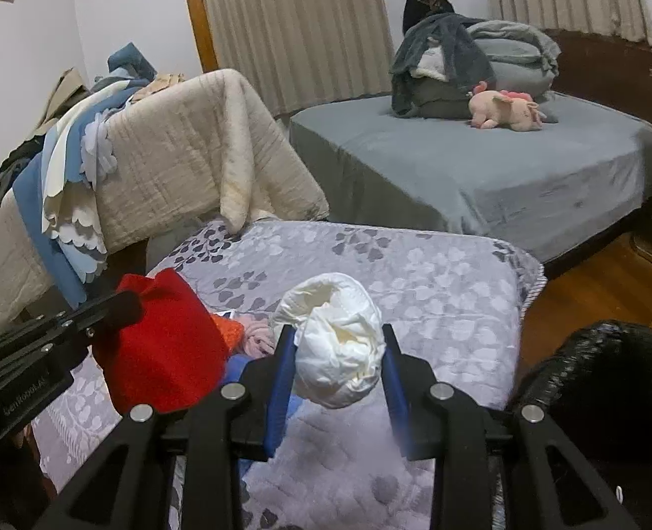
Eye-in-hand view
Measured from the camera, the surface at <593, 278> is 84.6cm away.
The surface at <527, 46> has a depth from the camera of 84.5cm.
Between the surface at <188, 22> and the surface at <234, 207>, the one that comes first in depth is the surface at <234, 207>.
